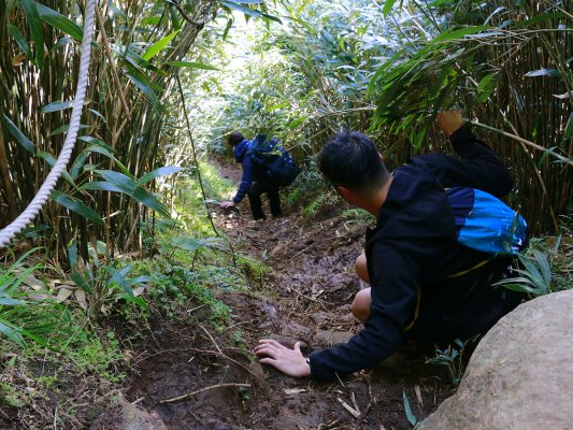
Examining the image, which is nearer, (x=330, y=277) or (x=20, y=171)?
(x=20, y=171)

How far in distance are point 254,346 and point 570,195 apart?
1611 mm

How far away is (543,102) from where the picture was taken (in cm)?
245

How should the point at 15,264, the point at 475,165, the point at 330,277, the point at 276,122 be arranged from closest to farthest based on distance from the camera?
the point at 15,264 → the point at 475,165 → the point at 330,277 → the point at 276,122

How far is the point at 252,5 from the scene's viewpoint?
6.82 ft

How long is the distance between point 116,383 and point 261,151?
4335mm

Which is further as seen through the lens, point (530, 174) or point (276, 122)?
point (276, 122)

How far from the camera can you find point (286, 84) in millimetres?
6377

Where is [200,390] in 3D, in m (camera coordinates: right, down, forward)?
(-0.26, 0.53, 1.63)

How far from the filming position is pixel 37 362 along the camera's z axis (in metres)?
1.39

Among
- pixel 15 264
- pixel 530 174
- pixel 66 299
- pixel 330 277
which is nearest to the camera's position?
pixel 15 264

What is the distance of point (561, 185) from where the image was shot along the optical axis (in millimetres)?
2520

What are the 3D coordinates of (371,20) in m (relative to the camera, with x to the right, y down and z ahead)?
(0.60, -1.36, 3.82)

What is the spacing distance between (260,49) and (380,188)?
487 cm

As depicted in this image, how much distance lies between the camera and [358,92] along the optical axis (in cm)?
451

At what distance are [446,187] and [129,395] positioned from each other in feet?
4.74

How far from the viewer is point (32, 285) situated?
164 cm

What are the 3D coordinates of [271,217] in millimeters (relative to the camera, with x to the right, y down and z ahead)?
(-185, 33, 6658)

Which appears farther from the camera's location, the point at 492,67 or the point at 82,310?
the point at 492,67

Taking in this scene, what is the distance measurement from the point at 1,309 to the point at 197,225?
3065 millimetres

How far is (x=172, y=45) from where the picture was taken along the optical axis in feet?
7.03

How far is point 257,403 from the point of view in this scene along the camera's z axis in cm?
171

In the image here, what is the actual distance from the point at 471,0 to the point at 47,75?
5.74 ft
